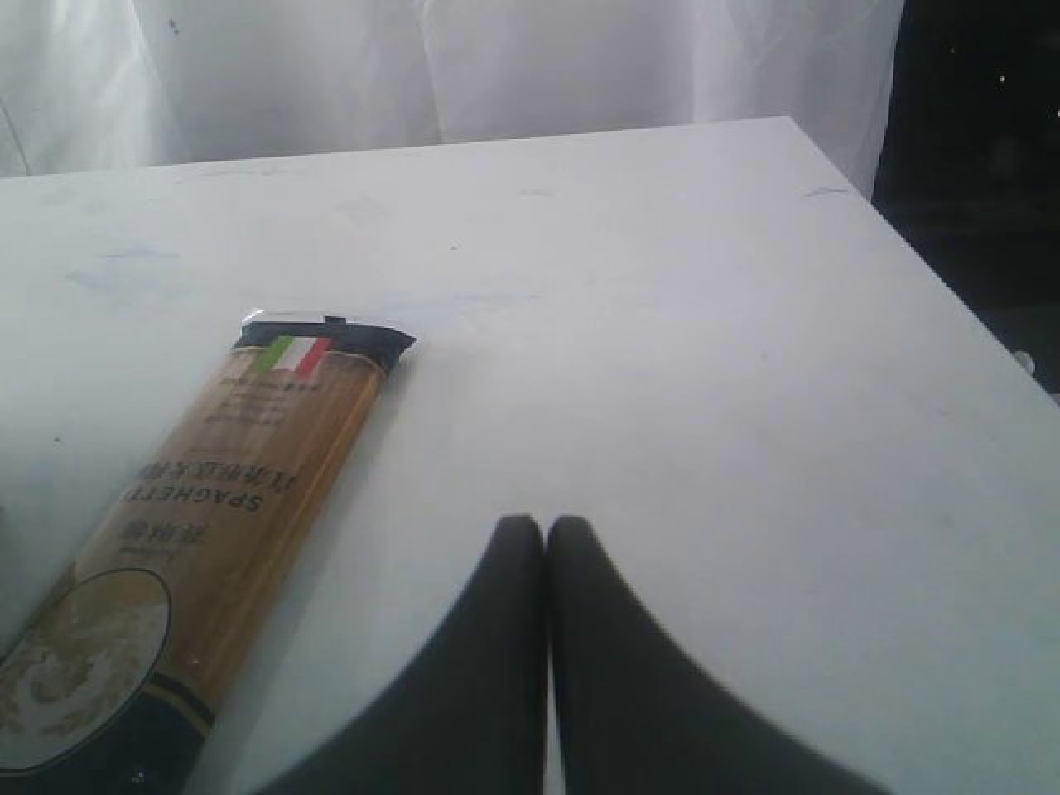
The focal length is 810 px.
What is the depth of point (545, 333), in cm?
48.0
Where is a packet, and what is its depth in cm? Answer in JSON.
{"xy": [201, 530], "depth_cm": 32.8}
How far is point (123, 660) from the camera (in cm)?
28.3
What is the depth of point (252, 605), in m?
0.32
